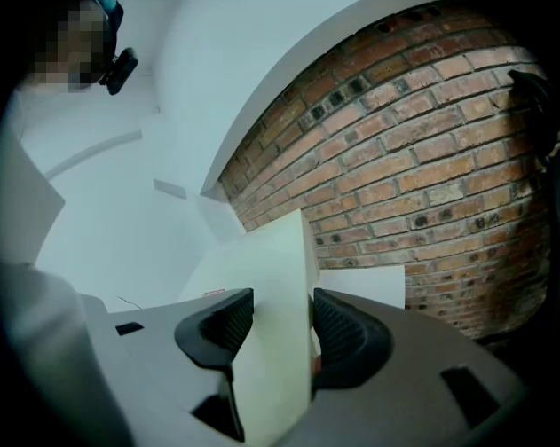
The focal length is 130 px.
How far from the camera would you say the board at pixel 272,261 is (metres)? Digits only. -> 0.136
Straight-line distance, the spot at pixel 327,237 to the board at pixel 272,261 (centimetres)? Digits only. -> 44.7
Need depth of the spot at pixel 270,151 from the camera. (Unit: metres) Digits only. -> 0.517
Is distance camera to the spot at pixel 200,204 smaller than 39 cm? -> Nope
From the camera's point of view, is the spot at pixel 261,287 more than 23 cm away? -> Nope
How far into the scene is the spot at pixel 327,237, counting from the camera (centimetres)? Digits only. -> 53.4
